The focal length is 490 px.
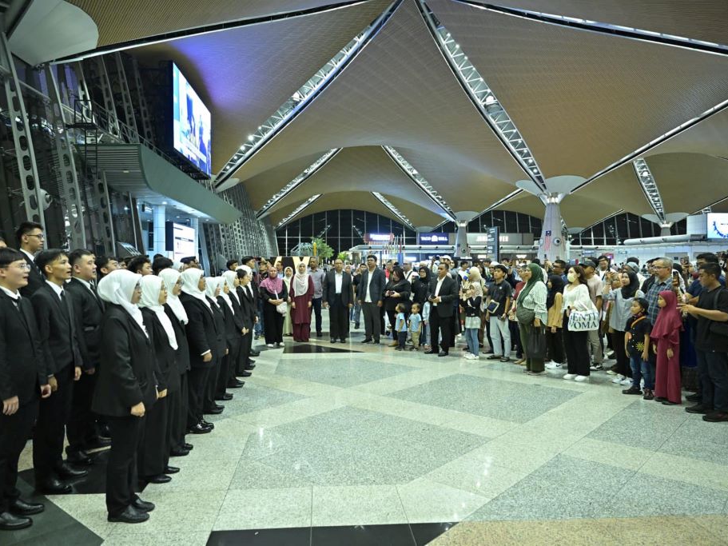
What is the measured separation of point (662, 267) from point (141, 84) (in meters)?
15.5

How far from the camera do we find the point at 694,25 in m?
12.6

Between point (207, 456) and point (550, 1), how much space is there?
1372 centimetres

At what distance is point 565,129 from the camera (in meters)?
21.8

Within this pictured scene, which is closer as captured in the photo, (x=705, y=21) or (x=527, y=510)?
(x=527, y=510)

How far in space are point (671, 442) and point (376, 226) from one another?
47.8m

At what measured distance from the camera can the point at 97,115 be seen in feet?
41.5

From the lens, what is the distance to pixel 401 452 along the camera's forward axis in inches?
164

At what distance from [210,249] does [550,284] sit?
19.5 m

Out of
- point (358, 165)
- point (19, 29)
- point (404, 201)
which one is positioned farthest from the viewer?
point (404, 201)

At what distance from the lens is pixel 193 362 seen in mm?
4383

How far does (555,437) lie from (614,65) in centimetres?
1544

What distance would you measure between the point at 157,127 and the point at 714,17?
1596 cm

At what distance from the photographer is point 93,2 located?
29.1 feet

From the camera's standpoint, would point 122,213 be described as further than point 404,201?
No

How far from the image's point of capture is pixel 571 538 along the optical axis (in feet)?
9.17

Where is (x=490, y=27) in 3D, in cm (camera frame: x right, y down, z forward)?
(408, -793, 1596)

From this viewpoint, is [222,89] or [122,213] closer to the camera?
[122,213]

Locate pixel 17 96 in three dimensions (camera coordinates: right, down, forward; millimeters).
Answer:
(-5927, -3024, 8329)

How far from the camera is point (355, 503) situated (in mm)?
3220

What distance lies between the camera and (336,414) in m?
5.32

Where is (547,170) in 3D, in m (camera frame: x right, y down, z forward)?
(9.87, -5.50, 26.60)

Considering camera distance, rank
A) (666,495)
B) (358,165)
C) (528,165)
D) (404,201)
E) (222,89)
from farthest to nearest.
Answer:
(404,201), (358,165), (528,165), (222,89), (666,495)
